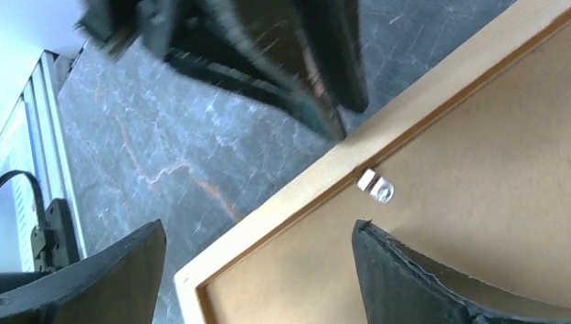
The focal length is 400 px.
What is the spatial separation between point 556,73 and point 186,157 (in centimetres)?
20.7

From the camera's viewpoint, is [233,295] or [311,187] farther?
[233,295]

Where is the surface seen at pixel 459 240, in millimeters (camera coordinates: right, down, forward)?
(63, 29, 146)

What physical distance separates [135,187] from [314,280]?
18.3cm

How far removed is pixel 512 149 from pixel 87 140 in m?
0.351

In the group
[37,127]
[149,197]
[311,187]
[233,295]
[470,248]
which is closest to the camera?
[470,248]

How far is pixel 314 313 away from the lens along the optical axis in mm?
177

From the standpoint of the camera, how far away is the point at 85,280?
0.084m

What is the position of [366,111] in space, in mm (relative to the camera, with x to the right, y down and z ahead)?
(38, -24, 191)

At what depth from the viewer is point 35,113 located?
0.464 m

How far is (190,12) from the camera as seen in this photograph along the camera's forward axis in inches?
4.49

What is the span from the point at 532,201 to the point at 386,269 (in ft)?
0.202

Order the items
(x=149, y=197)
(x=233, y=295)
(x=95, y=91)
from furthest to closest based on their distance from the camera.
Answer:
(x=95, y=91)
(x=149, y=197)
(x=233, y=295)

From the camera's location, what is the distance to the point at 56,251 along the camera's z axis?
0.347 meters

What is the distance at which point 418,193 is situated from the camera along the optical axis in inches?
6.24

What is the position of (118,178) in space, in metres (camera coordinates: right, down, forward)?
(-0.140, 0.014, 0.321)

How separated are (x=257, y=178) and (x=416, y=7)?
0.382 feet

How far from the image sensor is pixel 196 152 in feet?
0.865

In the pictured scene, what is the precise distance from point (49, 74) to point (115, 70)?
6.41 inches

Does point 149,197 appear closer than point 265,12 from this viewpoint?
No

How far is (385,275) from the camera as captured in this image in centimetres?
11.2

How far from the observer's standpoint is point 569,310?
0.070 m

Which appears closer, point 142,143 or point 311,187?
point 311,187
